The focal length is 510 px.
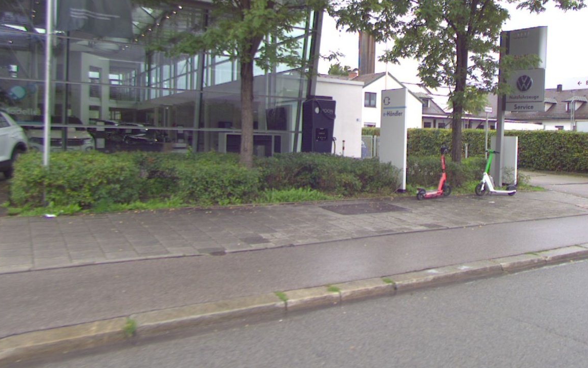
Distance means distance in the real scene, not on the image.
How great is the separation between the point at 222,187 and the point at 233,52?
8.65 feet

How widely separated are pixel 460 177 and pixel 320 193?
16.2 ft

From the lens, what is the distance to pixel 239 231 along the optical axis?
778 centimetres

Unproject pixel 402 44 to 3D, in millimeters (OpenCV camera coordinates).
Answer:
(3585, -4430, 16315)

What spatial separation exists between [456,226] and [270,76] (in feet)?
41.2

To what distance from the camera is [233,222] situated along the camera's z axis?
8403 millimetres

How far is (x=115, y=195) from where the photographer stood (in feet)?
30.4

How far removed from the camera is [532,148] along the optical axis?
866 inches

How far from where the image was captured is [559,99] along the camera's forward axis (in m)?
64.1

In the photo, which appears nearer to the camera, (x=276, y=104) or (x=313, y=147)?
(x=313, y=147)

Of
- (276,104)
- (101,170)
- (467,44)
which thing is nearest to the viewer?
(101,170)

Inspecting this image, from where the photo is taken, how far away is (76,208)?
8.72m

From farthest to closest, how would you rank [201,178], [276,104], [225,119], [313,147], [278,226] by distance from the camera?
[225,119] > [276,104] > [313,147] > [201,178] > [278,226]

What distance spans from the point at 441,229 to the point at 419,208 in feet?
6.52

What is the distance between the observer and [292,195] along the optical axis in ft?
35.0

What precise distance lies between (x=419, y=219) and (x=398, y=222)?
569 mm

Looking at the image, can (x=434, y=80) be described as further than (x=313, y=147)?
No

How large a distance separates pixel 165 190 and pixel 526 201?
27.2 feet

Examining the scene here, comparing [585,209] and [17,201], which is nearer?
[17,201]

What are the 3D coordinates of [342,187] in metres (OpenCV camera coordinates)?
(1.12, 0.08, 11.45)

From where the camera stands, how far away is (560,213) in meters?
10.2

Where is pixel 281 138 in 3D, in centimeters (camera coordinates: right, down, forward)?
(-41, -155, 1818)

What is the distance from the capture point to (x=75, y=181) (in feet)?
29.0
